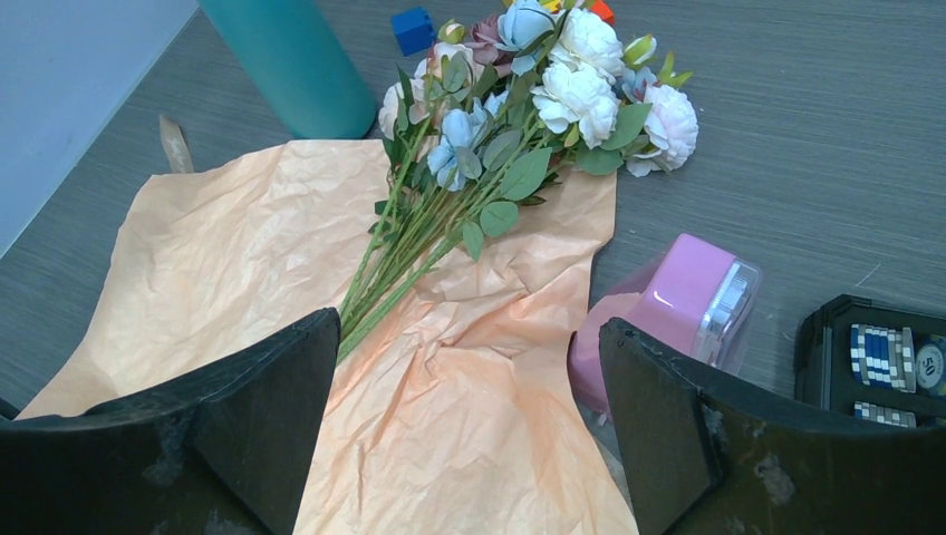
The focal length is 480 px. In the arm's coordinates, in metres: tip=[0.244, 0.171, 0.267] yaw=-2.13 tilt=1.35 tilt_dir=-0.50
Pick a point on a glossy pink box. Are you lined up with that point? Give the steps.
Glossy pink box: at (694, 284)
Spot straight below the gripper: (539, 426)
Offset right in the image ≈ 0.081 m
Offset up in the image ≈ 0.031 m
Image right, in the arm's axes = (cos(yaw), sin(yaw)) = (cos(-2.13), sin(-2.13)) = (-0.531, -0.848)
Image up, in the arm's axes = (-sin(yaw), cos(yaw)) = (0.848, -0.531)
Move = offset right · image right + offset up · image up = 0.081 · (-0.531, -0.848) + 0.031 · (0.848, -0.531) = (-0.017, -0.085) m
Goal = tip + move = (0.244, 0.171) + (-0.017, -0.085) = (0.227, 0.086) m
Distance to move = √((-0.017)² + (-0.085)²) = 0.087 m
Lined up (within 0.02 m)? 0.087 ≥ 0.02, so no
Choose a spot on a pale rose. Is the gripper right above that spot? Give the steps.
Pale rose: at (589, 45)
Spot straight below the gripper: (539, 426)
Offset right in the image ≈ 0.061 m
Offset up in the image ≈ 0.272 m
Image right, in the arm's axes = (cos(yaw), sin(yaw)) = (cos(-2.13), sin(-2.13)) = (-0.531, -0.848)
Image up, in the arm's axes = (-sin(yaw), cos(yaw)) = (0.848, -0.531)
Move = offset right · image right + offset up · image up = 0.061 · (-0.531, -0.848) + 0.272 · (0.848, -0.531) = (0.198, -0.196) m
Goal = tip + move = (0.244, 0.171) + (0.198, -0.196) = (0.442, -0.025) m
Distance to move = √(0.198² + (-0.196)²) = 0.279 m
Lined up (within 0.02 m)? 0.279 ≥ 0.02, so no
